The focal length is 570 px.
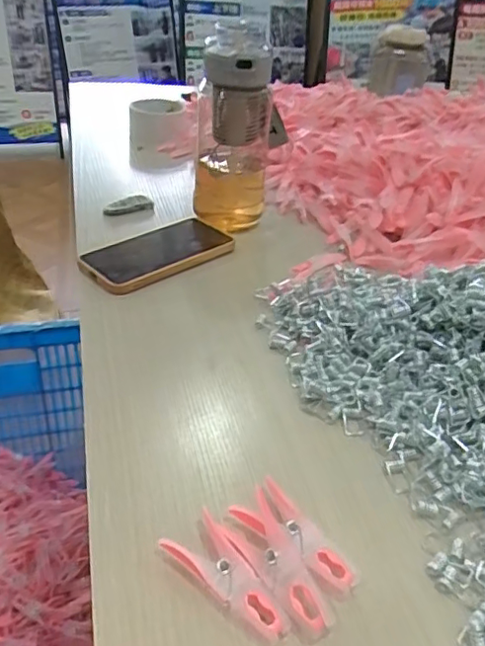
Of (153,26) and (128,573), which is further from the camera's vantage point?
(153,26)

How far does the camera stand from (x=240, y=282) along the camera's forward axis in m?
0.570

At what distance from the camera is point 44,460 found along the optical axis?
3.817 ft

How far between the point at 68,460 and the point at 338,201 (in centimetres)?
84.4

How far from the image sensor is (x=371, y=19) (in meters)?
2.365

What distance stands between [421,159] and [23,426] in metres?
0.900

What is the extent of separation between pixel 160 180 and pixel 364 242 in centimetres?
34.4

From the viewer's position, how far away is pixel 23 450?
1.169 meters

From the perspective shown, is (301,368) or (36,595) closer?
(301,368)

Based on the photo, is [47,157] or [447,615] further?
[47,157]

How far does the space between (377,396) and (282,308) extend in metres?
0.134

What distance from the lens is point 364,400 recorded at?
0.422 meters

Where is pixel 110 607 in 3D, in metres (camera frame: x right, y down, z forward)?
(-0.069, 0.148, 0.294)

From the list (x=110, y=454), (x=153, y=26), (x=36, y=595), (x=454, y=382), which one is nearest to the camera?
(x=110, y=454)

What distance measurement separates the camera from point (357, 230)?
64.8 cm

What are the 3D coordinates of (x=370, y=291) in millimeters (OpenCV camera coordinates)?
(113, -28, 501)

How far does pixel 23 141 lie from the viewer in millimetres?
2634

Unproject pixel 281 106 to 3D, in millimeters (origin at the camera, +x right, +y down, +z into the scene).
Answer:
(61, -342, 891)

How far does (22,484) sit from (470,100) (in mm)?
1114

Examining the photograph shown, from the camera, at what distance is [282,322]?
504 mm

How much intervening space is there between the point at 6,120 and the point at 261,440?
2646mm

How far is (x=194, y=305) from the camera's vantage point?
539 mm

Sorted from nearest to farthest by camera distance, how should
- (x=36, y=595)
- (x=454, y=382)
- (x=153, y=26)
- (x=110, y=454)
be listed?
(x=110, y=454) < (x=454, y=382) < (x=36, y=595) < (x=153, y=26)
